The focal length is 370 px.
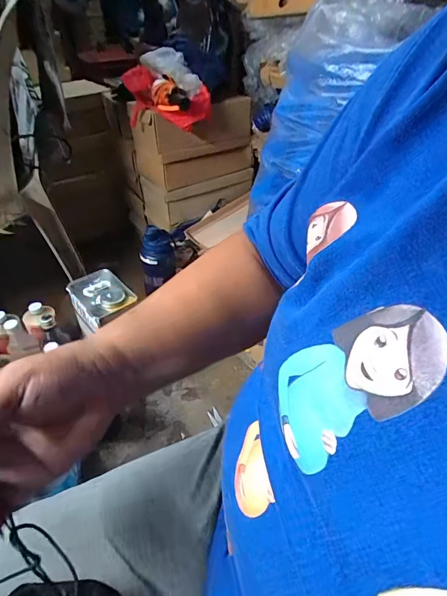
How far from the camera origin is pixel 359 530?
0.468 feet

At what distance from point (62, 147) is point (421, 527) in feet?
3.539

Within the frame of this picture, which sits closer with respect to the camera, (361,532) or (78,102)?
(361,532)

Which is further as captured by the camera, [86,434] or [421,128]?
[86,434]

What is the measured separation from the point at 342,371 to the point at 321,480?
0.048m

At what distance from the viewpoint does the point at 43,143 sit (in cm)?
90.6

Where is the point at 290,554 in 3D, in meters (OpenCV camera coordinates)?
(0.032, 0.121, 0.175)

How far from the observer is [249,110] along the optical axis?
1090mm

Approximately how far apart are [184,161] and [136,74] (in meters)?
0.244

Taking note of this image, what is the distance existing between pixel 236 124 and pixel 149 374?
3.213ft

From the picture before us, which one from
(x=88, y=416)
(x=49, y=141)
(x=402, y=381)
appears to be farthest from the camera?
(x=49, y=141)

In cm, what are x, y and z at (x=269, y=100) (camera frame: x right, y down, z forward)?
(13.5, -57.3, 106.9)

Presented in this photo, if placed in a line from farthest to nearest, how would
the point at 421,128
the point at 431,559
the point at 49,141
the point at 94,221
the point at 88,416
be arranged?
the point at 94,221
the point at 49,141
the point at 88,416
the point at 421,128
the point at 431,559

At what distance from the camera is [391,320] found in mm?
156

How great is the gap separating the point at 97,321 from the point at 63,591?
0.583m

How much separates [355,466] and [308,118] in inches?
26.85

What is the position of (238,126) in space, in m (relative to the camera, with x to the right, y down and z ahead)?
(0.043, -0.504, 1.085)

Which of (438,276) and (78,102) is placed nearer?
(438,276)

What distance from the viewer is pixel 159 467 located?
34.0 cm

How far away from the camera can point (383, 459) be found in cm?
14.5

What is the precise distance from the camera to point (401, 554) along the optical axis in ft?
0.424

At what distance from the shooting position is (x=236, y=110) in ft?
3.488

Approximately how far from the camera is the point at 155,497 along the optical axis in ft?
0.991
